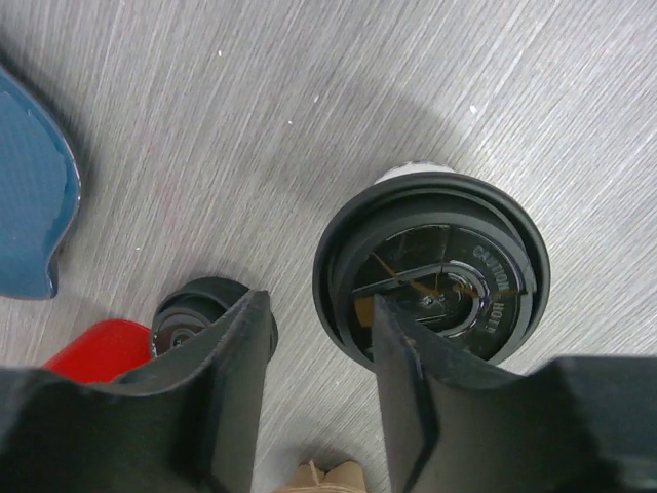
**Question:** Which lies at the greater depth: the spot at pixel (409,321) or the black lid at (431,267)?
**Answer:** the black lid at (431,267)

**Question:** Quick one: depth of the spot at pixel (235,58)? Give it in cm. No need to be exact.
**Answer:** approximately 24 cm

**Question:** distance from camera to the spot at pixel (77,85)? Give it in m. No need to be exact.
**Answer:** approximately 0.26 m

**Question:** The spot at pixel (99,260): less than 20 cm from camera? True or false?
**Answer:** false

